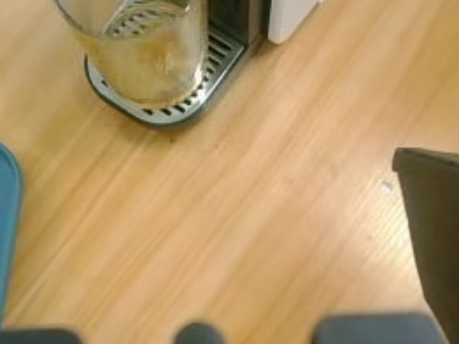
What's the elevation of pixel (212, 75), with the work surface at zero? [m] 0.025
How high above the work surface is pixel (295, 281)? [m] 0.000
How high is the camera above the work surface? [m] 0.311
